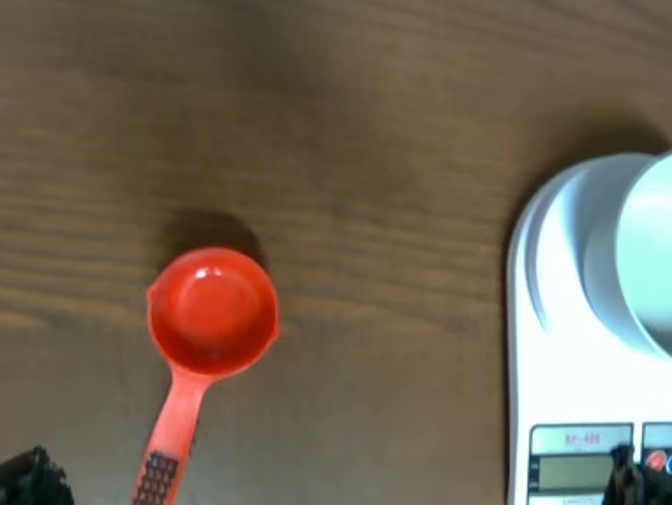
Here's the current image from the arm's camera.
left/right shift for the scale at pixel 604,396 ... 0.154 metres to the right
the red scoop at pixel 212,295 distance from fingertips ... 0.223 metres
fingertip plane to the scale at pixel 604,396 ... 0.201 metres
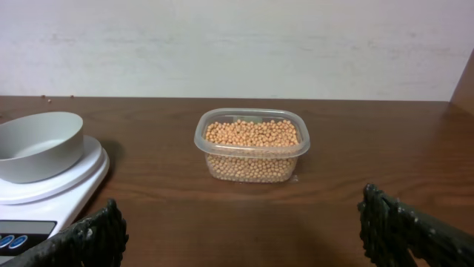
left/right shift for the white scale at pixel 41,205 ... 0.232 metres to the left
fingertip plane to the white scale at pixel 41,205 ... 0.150 metres
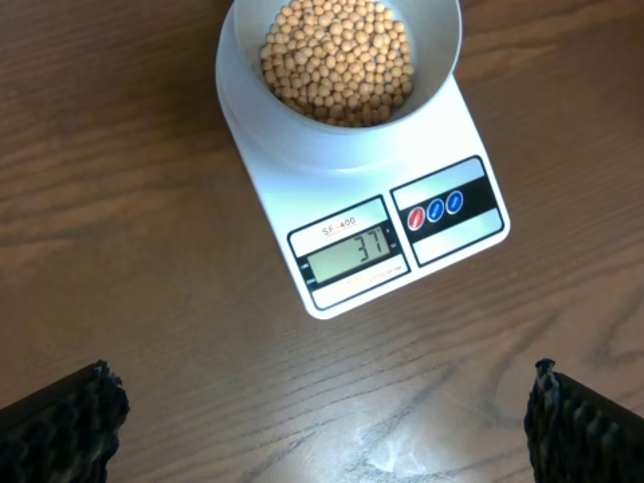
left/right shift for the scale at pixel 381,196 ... 0.034 metres to the right
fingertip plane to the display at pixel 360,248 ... 0.183 metres
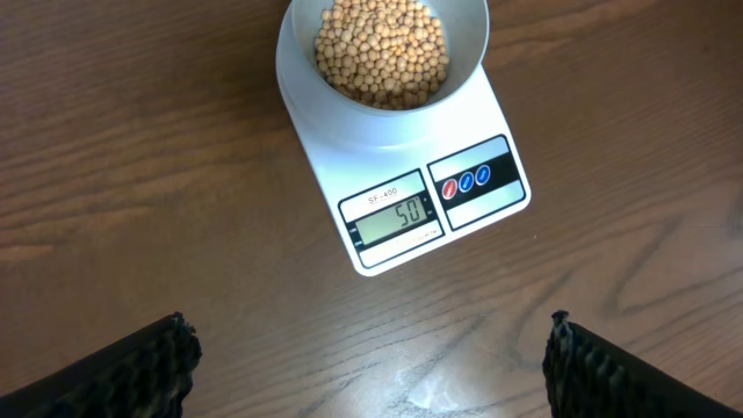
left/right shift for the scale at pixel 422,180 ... 0.036 metres to the right
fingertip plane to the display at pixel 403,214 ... 0.184 metres
